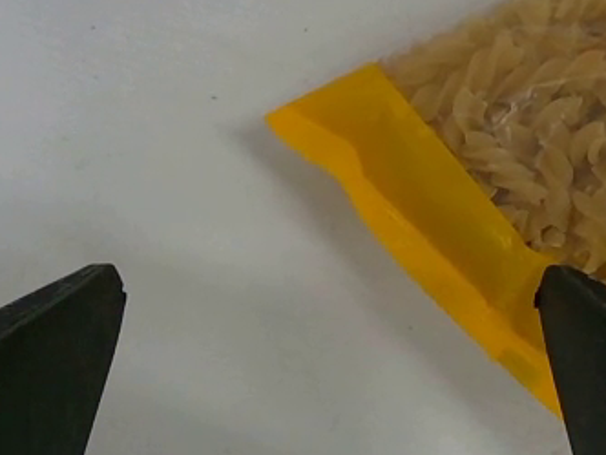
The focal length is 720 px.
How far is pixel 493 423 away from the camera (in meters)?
0.226

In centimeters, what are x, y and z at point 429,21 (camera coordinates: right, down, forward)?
(4.1, -6.7, 22.8)

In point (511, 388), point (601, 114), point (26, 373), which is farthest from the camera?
point (511, 388)

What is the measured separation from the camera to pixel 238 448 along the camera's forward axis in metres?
0.235

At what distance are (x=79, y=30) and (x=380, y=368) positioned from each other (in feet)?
0.487

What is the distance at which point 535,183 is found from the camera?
6.90 inches

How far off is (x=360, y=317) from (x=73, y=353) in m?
0.118

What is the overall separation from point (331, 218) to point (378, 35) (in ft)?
0.201

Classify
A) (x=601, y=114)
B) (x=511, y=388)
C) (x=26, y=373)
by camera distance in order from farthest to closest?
(x=511, y=388) > (x=601, y=114) > (x=26, y=373)

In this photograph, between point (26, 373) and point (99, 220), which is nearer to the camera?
point (26, 373)

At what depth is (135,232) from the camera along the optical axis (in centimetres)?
23.8

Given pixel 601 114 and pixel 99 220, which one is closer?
pixel 601 114

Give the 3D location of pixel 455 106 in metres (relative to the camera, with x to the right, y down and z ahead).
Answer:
(0.040, -0.032, 0.185)

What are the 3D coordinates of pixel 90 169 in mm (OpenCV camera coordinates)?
(-69, -19, 240)

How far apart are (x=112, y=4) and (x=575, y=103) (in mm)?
153

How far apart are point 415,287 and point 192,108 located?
0.093m

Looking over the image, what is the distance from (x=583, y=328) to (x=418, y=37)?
0.135m

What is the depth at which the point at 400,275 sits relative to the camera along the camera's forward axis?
0.750 ft

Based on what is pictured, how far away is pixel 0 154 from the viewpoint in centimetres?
24.4

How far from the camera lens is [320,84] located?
23.2 centimetres

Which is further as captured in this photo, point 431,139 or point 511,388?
point 511,388

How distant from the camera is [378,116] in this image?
0.195m

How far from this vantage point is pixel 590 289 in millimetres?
122
